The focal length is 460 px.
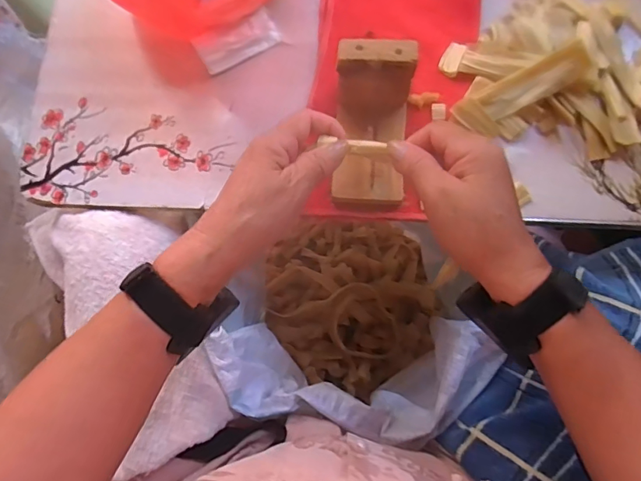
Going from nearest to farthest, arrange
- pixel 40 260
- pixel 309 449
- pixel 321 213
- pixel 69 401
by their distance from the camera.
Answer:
1. pixel 69 401
2. pixel 309 449
3. pixel 321 213
4. pixel 40 260

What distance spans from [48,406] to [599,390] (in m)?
0.318

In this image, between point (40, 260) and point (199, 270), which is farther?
point (40, 260)

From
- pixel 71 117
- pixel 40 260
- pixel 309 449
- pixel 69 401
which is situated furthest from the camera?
pixel 40 260

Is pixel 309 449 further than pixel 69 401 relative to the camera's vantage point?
Yes

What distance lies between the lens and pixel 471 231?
0.278 m

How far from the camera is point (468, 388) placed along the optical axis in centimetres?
44.8

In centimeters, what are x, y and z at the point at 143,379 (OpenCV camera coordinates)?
(-11.0, 8.7, 29.3)

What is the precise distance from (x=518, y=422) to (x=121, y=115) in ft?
1.479

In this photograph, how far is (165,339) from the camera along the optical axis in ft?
0.972

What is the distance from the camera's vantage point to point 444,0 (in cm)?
43.9

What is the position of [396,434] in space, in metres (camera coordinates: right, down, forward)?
(0.071, 0.180, 0.433)

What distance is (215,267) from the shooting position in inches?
11.79

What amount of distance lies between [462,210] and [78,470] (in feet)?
0.896

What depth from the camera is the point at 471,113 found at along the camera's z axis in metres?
0.402

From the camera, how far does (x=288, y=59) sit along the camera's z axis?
0.443 metres

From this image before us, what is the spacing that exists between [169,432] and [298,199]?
23.6cm

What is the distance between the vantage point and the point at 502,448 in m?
0.391

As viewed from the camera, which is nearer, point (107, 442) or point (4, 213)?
point (107, 442)

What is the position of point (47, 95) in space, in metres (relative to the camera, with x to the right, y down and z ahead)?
(-0.263, -0.140, 0.453)

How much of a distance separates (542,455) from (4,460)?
0.376m

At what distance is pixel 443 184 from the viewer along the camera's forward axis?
0.958 ft

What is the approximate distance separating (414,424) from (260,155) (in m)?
0.291
